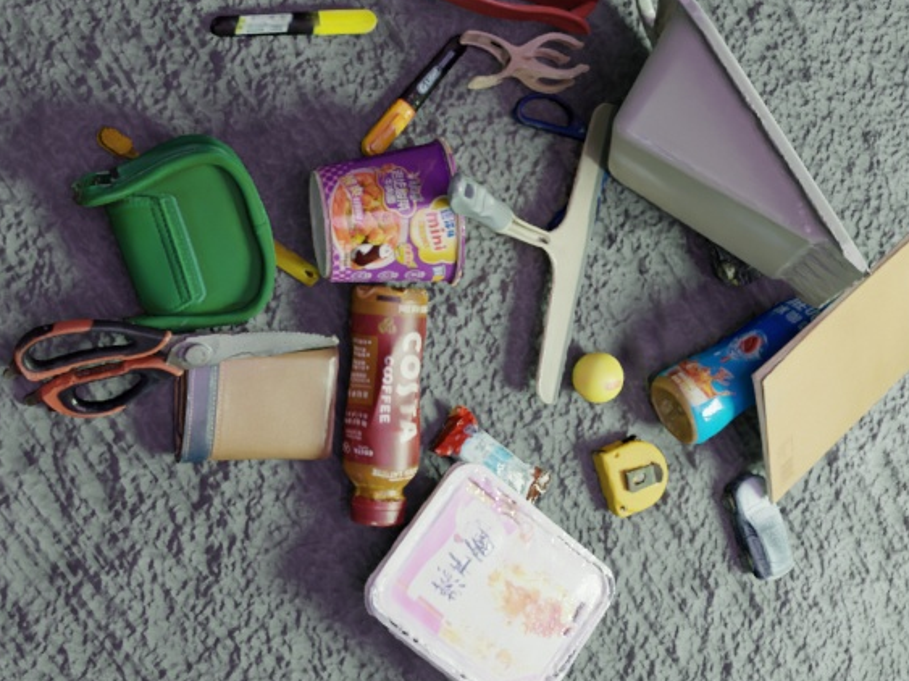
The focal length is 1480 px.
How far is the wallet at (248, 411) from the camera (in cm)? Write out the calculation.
Edge pixels: (178, 402), (335, 402)
Physical span ≈ 11.4 cm
Span in pixels = 335 − 178 = 157 px
Depth = focal length × physical span ÷ span in pixels = 1480 × 11.4 ÷ 157 = 107.5 cm
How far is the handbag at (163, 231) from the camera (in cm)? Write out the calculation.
Edge pixels: (147, 149), (234, 326)
Physical span ≈ 13.6 cm
Span in pixels = √((234 − 147)² + (326 − 149)²) = 197 px
Depth = focal length × physical span ÷ span in pixels = 1480 × 13.6 ÷ 197 = 102.2 cm
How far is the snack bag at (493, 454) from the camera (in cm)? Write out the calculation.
Edge pixels: (439, 430), (548, 484)
Physical span ≈ 9.4 cm
Span in pixels = √((548 − 439)² + (484 − 430)²) = 122 px
Depth = focal length × physical span ÷ span in pixels = 1480 × 9.4 ÷ 122 = 114.0 cm
